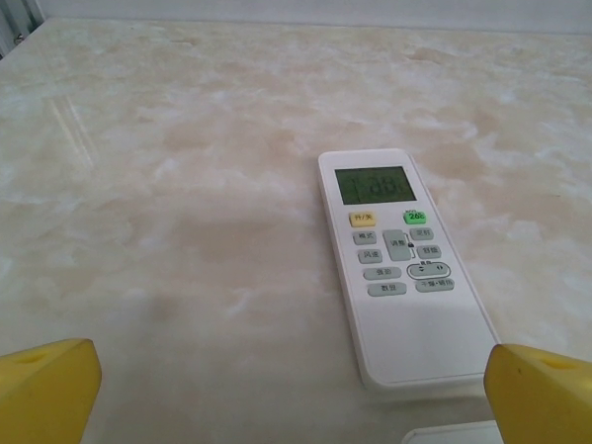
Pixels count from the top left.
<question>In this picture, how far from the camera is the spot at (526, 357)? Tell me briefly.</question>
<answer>Somewhere near 8.2 cm.</answer>
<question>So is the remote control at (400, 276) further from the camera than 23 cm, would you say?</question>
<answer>No.</answer>
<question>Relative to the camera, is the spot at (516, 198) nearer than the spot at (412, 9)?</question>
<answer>Yes.</answer>
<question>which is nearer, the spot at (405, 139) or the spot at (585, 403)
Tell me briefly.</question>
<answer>The spot at (585, 403) sits closer.</answer>
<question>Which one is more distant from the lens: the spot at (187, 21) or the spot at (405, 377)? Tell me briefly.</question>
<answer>The spot at (187, 21) lies farther out.</answer>
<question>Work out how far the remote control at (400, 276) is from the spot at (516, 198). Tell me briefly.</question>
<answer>Just about 10.5 cm.</answer>
